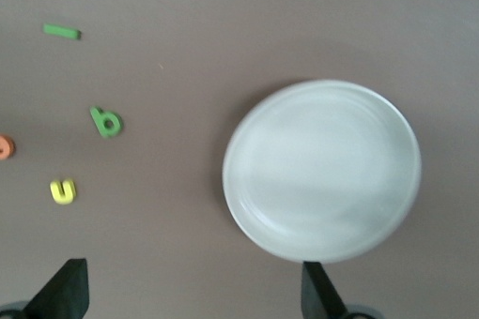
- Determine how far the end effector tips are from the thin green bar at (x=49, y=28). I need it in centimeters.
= 28.8
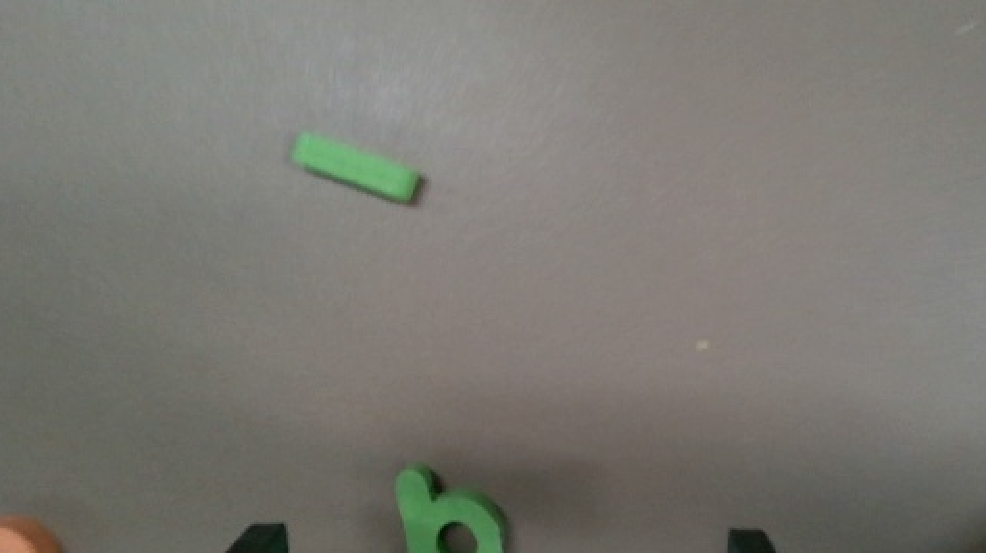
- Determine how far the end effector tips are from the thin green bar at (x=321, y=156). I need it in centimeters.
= 10.7
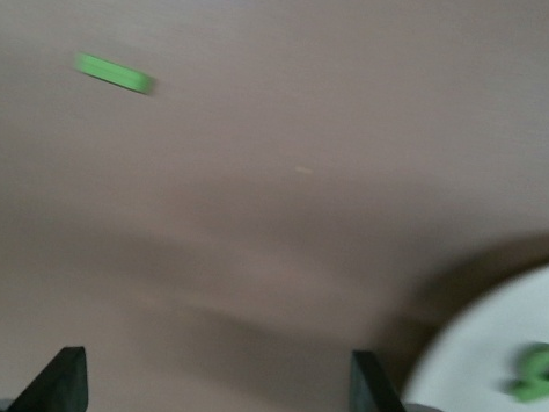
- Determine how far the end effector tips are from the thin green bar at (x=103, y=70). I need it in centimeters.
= 13.6
